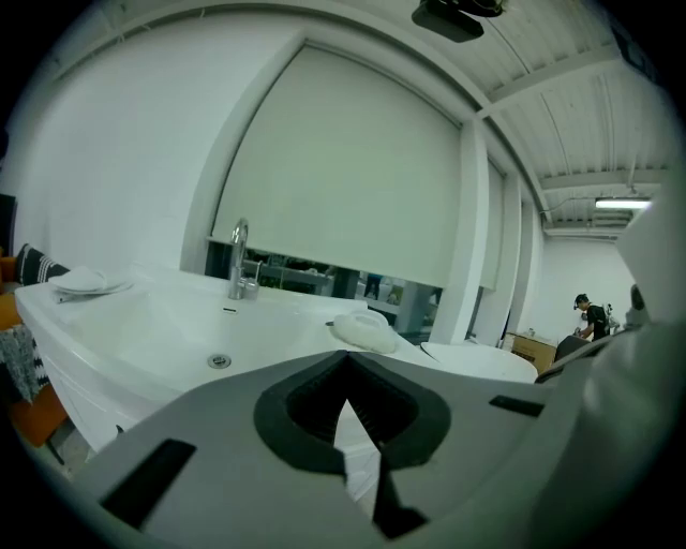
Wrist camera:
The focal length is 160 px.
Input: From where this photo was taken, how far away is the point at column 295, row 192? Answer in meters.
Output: Approx. 0.716 m.
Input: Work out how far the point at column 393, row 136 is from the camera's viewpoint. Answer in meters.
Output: Approx. 0.842 m.
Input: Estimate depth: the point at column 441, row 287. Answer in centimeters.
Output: Approx. 113.5 cm.
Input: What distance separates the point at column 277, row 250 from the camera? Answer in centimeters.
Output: Approx. 72.8 cm.
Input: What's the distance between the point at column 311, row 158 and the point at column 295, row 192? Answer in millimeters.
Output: Approx. 206 mm.
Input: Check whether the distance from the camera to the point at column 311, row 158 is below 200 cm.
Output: Yes.
